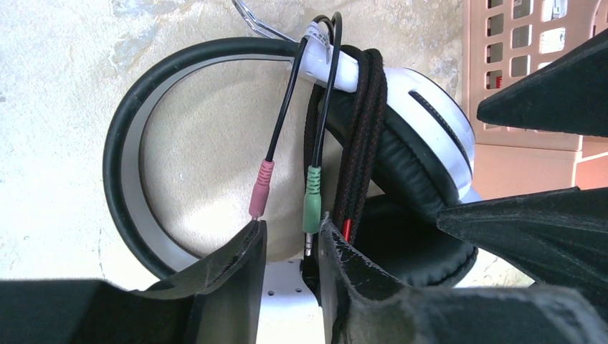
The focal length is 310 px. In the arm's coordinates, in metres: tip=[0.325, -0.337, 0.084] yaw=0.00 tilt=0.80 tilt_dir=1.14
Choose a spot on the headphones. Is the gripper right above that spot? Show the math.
Headphones: pixel (423, 168)
Where the gripper would land: (256, 200)
Gap right in the image: about 0.059 m
Gap up in the image: about 0.029 m
Image right, in the arm's axes = (cos(yaw), sin(yaw)) = (cos(0.00), sin(0.00)) = (1.000, 0.000)
Image up, in the arm's axes = (-sin(yaw), cos(yaw)) = (0.000, 1.000)
Move = gap right * image right + gap up * image up = 0.059 * (1.000, 0.000) + 0.029 * (0.000, 1.000) = (0.059, 0.029) m
Goal = tip + move = (0.325, -0.337) + (0.059, 0.029) = (0.384, -0.308) m
Distance to move = sqrt(0.059^2 + 0.029^2) = 0.066 m
Lined up (within 0.02 m)? 0.066 >= 0.02, so no
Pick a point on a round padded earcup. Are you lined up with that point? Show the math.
Round padded earcup: pixel (421, 254)
Where the gripper would land: (256, 200)
Gap right in the image: about 0.069 m
Gap up in the image: about -0.019 m
Image right, in the arm's axes = (cos(yaw), sin(yaw)) = (cos(0.00), sin(0.00)) = (1.000, 0.000)
Image up, in the arm's axes = (-sin(yaw), cos(yaw)) = (0.000, 1.000)
Move = gap right * image right + gap up * image up = 0.069 * (1.000, 0.000) + (-0.019) * (0.000, 1.000) = (0.069, -0.019) m
Goal = tip + move = (0.325, -0.337) + (0.069, -0.019) = (0.394, -0.356) m
Distance to move = sqrt(0.069^2 + (-0.019)^2) = 0.072 m
Lined up (within 0.02 m)? 0.072 >= 0.02, so no
